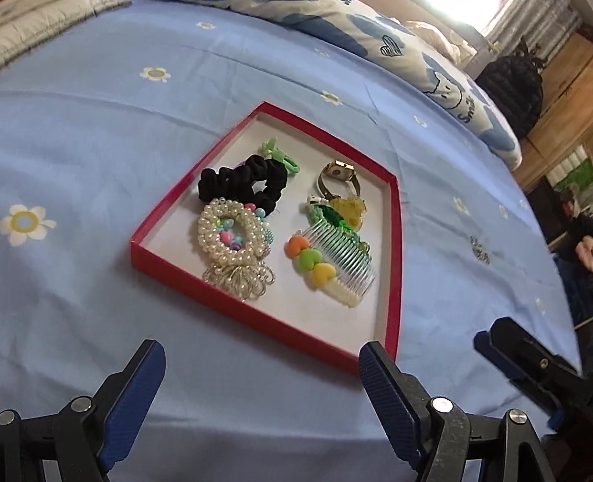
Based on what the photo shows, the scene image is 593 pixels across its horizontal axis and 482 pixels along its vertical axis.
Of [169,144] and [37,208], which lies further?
[169,144]

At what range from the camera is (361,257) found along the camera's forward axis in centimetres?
27.7

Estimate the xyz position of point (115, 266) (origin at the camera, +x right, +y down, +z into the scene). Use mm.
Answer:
(-124, 16, 175)

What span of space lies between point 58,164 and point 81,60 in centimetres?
26.2

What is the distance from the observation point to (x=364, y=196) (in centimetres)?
36.9

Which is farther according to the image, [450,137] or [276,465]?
[450,137]

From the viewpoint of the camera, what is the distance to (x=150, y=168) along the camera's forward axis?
0.244 m

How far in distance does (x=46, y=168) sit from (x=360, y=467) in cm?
36.5

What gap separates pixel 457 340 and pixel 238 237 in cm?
27.7

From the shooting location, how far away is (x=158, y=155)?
0.847 ft

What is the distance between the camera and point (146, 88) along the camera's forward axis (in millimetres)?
317

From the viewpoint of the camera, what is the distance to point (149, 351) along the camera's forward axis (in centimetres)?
9.0

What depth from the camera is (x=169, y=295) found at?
0.599 ft

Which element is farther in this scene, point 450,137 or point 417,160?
point 450,137

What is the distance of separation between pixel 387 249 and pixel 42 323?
32.4 cm

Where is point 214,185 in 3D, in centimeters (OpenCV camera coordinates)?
(-6.4, -4.5, 22.6)

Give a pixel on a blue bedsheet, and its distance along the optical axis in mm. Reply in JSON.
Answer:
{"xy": [60, 190], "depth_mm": 186}

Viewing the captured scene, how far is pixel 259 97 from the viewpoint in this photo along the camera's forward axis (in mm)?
407
